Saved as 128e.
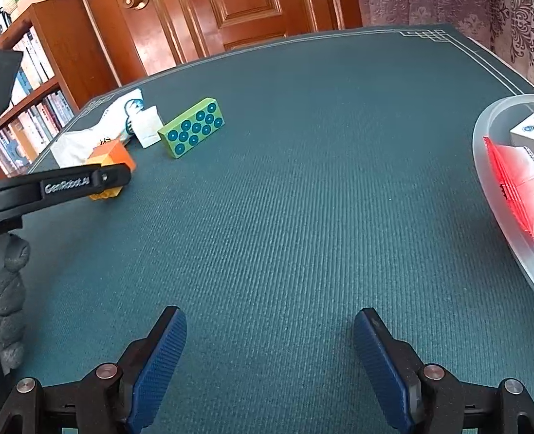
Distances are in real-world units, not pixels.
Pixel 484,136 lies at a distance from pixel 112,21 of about 1061 millimeters.
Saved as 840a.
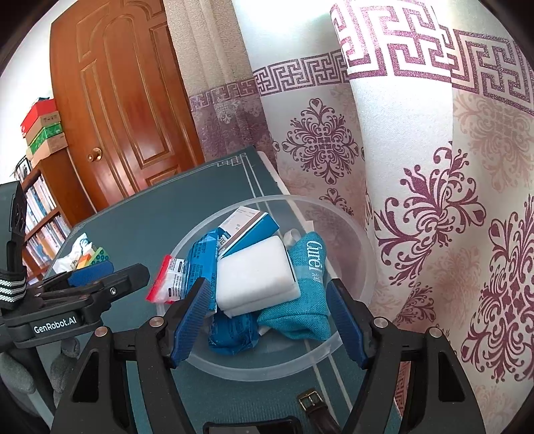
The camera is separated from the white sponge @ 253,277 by 138 millimeters.
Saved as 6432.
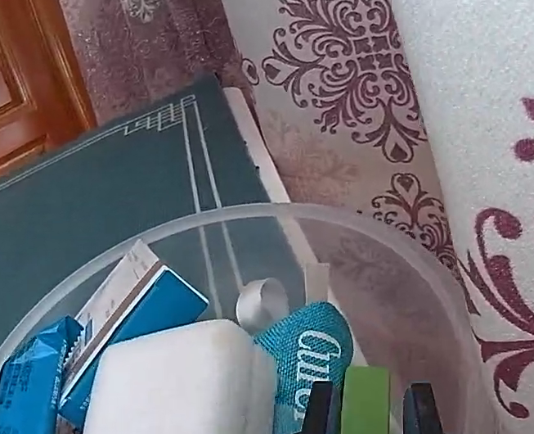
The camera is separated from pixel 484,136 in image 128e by 131 millimeters.
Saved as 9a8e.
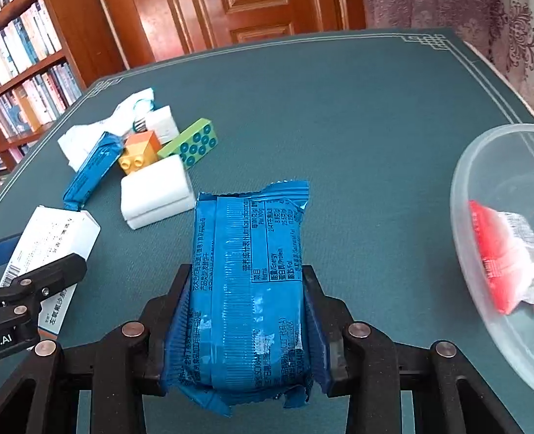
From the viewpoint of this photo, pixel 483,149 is 176 millimeters away.
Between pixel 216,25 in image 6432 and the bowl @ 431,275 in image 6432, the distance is 449 millimeters.
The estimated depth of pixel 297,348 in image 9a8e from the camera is 96 millimeters.
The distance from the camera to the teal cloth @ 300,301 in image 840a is 145 millimeters.
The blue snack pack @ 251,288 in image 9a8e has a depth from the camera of 105 millimeters.
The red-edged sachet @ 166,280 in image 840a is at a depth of 182 millimeters.
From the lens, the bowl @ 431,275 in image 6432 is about 177 millimeters away.
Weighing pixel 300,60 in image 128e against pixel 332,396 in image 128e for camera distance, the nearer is pixel 332,396 in image 128e.
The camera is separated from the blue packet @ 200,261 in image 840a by 162 millimeters.
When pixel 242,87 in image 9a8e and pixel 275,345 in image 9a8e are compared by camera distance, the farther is pixel 242,87 in image 9a8e.
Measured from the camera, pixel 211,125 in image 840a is 523 millimeters away.
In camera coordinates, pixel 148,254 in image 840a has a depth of 306 millimeters.
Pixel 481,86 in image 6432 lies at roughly 67 millimeters from the camera.
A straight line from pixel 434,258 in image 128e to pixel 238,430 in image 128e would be 121 millimeters long.
